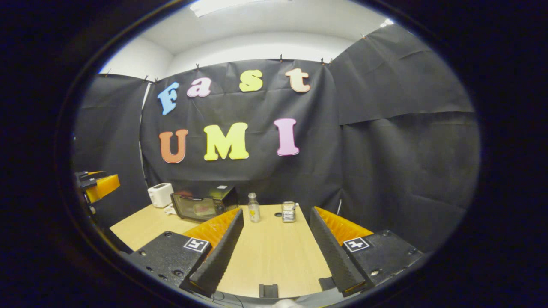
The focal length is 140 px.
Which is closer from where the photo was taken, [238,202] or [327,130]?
[238,202]

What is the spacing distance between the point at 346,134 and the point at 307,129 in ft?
1.003

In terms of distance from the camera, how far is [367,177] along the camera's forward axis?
0.707 m

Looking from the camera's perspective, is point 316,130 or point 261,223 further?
point 316,130

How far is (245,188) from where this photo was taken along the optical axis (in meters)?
0.983

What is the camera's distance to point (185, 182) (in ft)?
2.963

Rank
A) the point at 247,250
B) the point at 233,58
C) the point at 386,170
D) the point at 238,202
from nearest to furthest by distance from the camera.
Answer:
the point at 247,250
the point at 386,170
the point at 238,202
the point at 233,58

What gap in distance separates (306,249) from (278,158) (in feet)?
2.327

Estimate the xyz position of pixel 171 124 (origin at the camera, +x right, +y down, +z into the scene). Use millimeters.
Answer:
(-873, -323, 884)

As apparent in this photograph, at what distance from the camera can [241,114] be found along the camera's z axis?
999 mm

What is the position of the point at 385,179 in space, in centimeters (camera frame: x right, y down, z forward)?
(60.6, 13.7, 55.5)

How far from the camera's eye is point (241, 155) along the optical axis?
98.8 cm

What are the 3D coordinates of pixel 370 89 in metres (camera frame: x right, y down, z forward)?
(0.598, -0.484, 0.583)

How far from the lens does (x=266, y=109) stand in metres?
1.003

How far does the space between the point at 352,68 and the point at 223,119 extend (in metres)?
1.119

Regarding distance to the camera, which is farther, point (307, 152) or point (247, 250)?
point (307, 152)

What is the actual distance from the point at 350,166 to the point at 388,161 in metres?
0.345

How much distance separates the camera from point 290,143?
3.230 ft

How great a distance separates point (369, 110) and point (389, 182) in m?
0.496

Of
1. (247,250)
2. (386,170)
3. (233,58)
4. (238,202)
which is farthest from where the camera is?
(233,58)

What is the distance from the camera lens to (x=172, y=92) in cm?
88.2

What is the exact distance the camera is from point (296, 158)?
99.8cm

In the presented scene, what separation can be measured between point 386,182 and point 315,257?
1.841 ft
